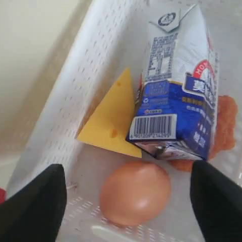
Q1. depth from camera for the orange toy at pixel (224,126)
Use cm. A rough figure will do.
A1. Somewhere near 19 cm.

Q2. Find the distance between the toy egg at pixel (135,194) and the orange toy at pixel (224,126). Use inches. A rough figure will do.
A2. 3 in or so.

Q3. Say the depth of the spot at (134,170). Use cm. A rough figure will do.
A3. It's 18 cm away.

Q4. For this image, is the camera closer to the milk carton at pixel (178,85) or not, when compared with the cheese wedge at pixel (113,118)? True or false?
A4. true

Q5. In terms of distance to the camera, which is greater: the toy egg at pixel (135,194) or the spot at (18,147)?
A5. The spot at (18,147), I'd say.

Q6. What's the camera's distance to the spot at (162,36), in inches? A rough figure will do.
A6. Looks like 7 in.

